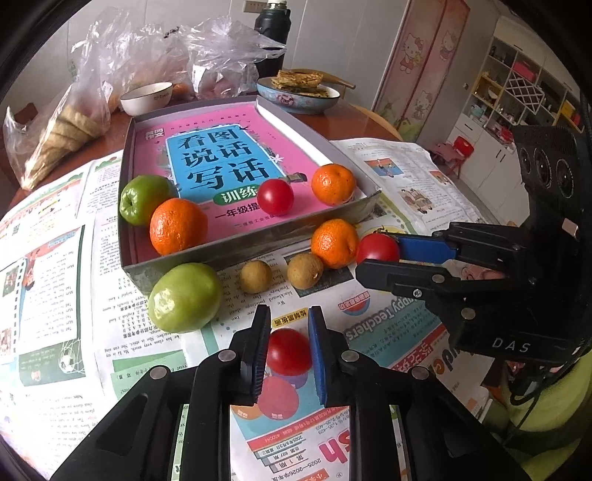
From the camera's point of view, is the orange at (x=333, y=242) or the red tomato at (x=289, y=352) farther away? Probably the orange.
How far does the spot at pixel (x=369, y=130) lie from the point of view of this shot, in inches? Depth: 16.8in.
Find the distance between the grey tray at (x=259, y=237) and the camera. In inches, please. It's 6.1in away.
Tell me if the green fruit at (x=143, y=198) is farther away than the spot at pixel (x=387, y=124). no
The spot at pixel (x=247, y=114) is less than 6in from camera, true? no
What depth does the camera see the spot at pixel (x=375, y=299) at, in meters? 0.177m from the camera.
